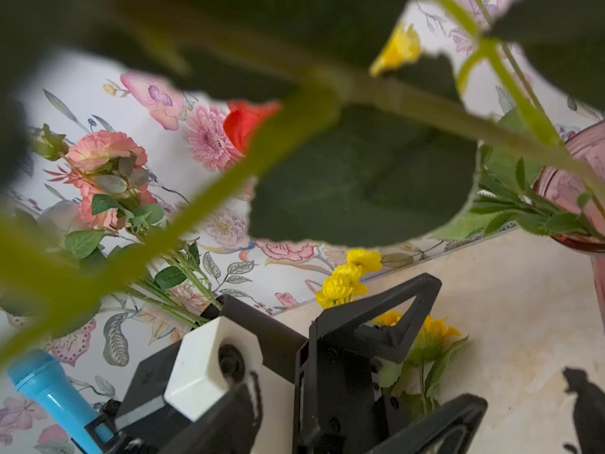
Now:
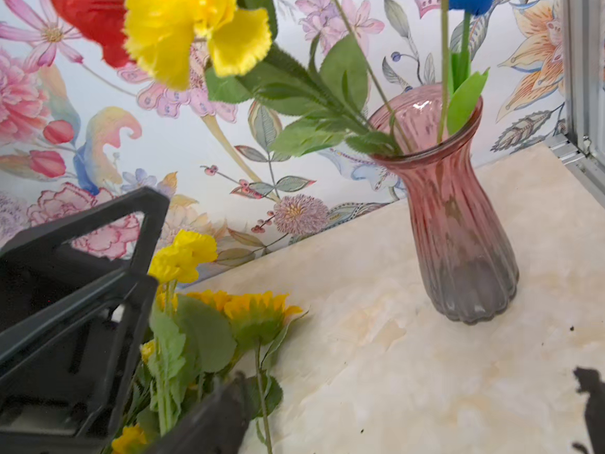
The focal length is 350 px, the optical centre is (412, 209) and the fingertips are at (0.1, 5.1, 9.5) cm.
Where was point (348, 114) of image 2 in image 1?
[523, 206]
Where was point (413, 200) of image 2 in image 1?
[604, 274]
